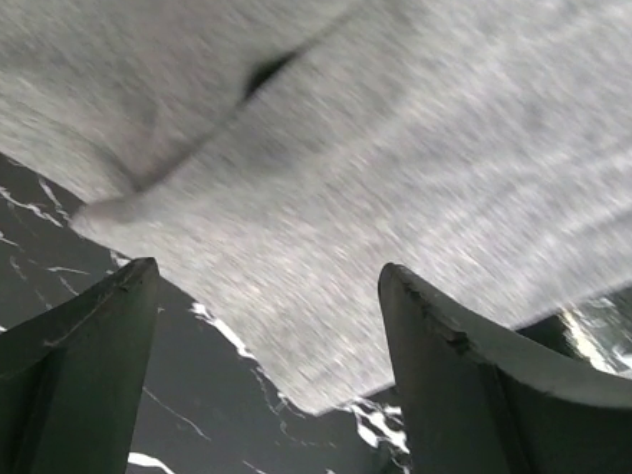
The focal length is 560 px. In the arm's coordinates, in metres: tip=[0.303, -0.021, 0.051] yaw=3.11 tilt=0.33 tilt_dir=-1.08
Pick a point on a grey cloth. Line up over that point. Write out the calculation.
Grey cloth: pixel (496, 112)
Where the gripper would land: (290, 201)
Gap right in the image: about 0.058 m
Gap up in the image: about 0.035 m
Image right, in the arm's axes = (cos(yaw), sin(yaw)) = (cos(3.11), sin(3.11)) = (-1.000, 0.032)
Image up, in the arm's axes = (-sin(yaw), cos(yaw)) = (-0.032, -1.000)
Move = gap right * image right + gap up * image up = 0.058 * (-1.000, 0.032) + 0.035 * (-0.032, -1.000) = (-0.059, -0.033) m
Target = tip + move = (0.303, -0.021) + (-0.059, -0.033) = (0.244, -0.054) m
Distance to move = sqrt((-0.059)^2 + (-0.033)^2) = 0.068 m
Already lined up (within 0.02 m)? 0.068 >= 0.02, so no
